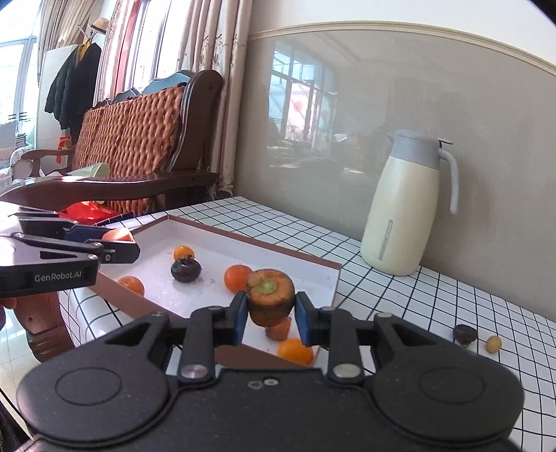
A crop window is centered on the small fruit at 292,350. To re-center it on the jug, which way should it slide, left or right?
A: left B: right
B: right
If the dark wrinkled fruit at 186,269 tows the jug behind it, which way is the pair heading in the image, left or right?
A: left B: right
A: left
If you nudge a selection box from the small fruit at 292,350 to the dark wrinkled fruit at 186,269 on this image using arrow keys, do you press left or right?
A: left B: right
A: left
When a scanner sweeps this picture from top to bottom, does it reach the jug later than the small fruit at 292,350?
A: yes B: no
B: no
